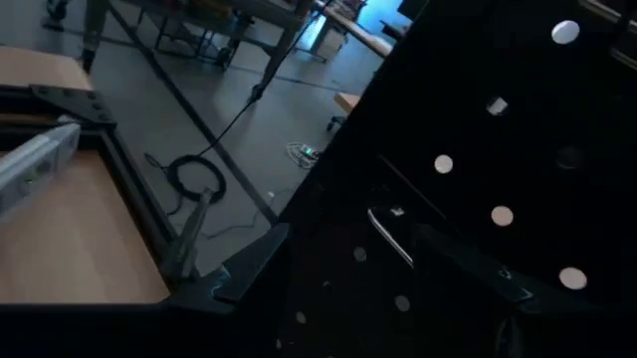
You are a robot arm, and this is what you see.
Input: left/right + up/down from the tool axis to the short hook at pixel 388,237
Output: Right 2.3cm and down 2.9cm
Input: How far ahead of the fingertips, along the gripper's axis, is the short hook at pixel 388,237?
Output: Approx. 4.7cm
